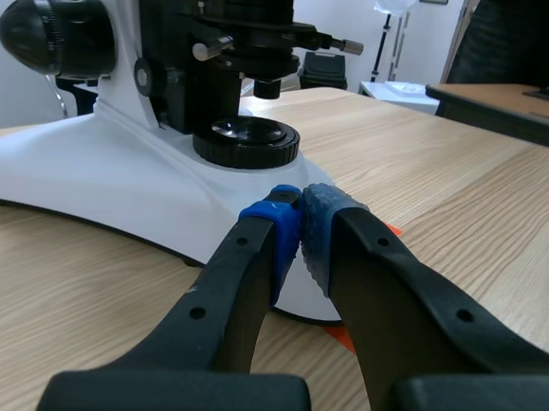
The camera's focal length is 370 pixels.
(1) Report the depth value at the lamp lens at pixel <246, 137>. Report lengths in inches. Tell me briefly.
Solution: The camera is separated from the lamp lens at pixel <246, 137> by 8 in.
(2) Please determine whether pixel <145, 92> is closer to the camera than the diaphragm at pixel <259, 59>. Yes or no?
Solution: no
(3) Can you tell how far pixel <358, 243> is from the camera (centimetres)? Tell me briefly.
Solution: The distance from the camera to pixel <358, 243> is 10 cm.
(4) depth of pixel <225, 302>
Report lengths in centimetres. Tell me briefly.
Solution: In this image, the depth of pixel <225, 302> is roughly 8 cm.
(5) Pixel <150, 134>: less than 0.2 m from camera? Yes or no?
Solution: no
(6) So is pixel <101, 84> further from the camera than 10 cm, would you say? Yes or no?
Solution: yes
